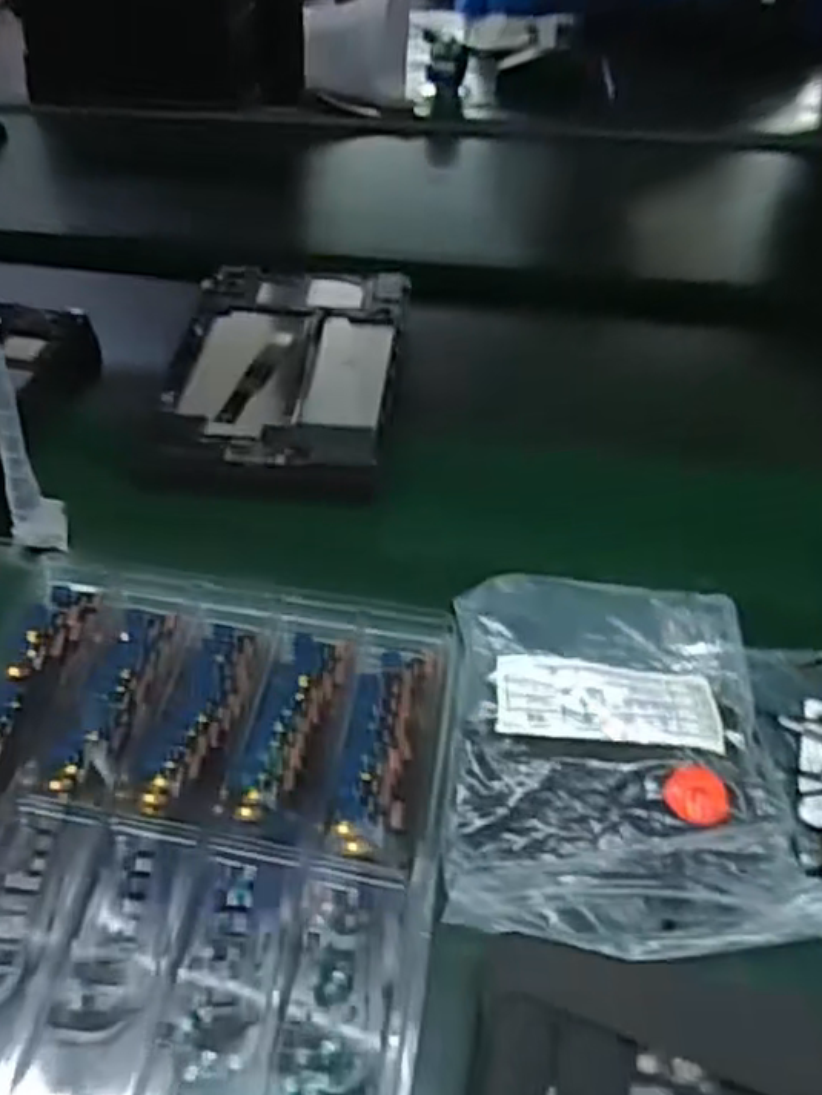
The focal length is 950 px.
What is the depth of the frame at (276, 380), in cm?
64.6
